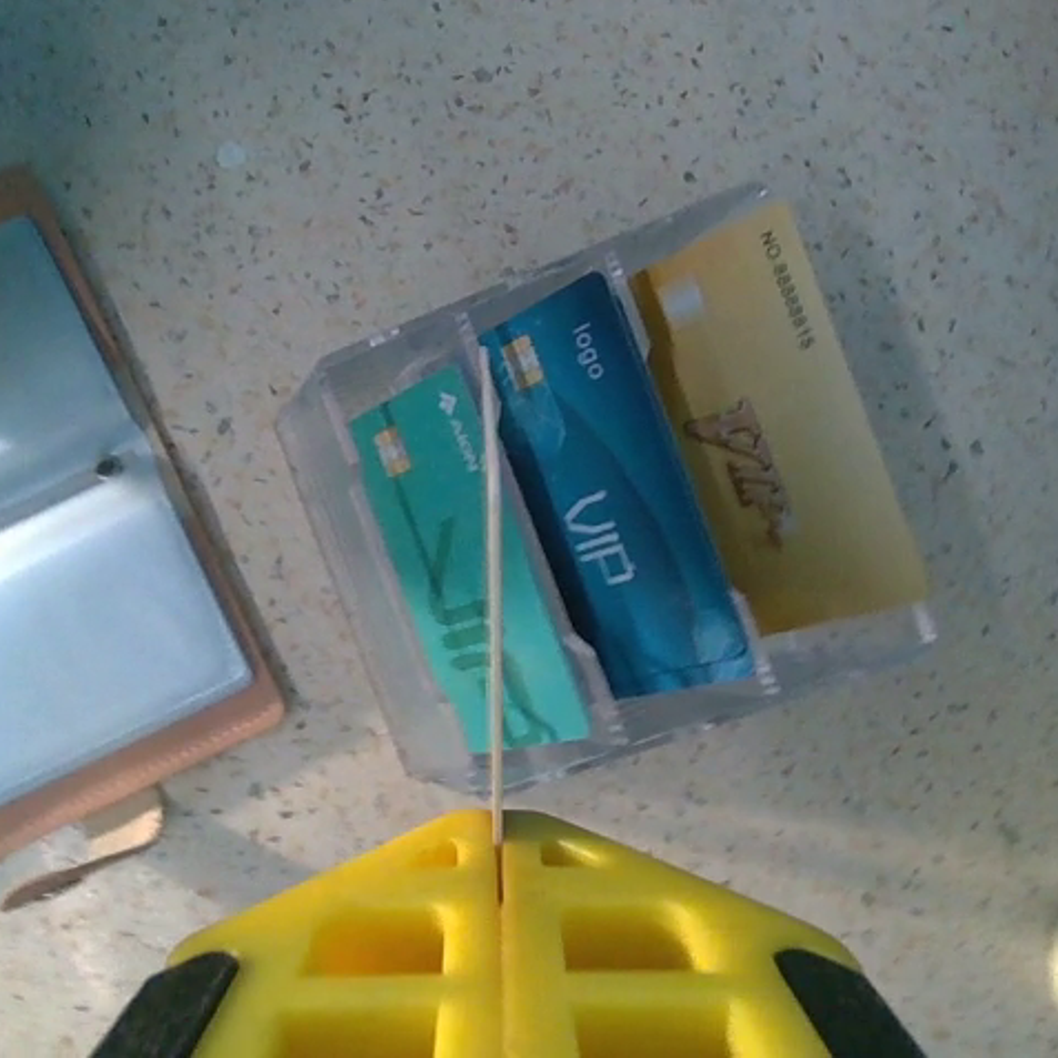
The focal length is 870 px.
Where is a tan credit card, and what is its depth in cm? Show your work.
Location: (755, 380)
Opposite edges: (701, 237), (843, 618)
Size in the image = √((843 − 701)² + (618 − 237)²) = 407 px
True size ≈ 8.4 cm
Distance from the camera = focal length × true size / size in the image = 870 × 8.4 / 407 = 18.0 cm
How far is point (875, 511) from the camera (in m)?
0.173
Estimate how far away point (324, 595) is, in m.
0.231
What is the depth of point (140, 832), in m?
0.226
